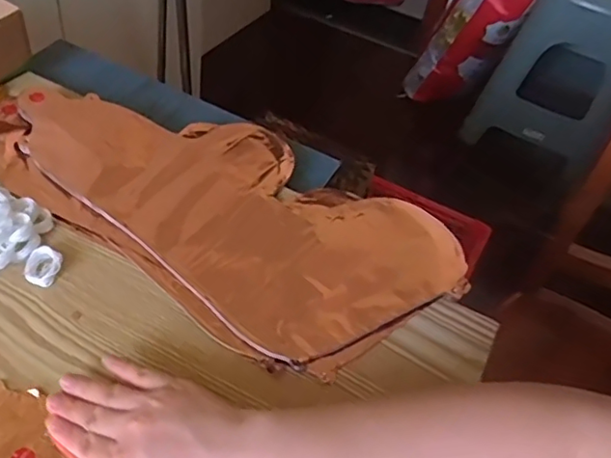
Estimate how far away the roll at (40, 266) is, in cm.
48.1
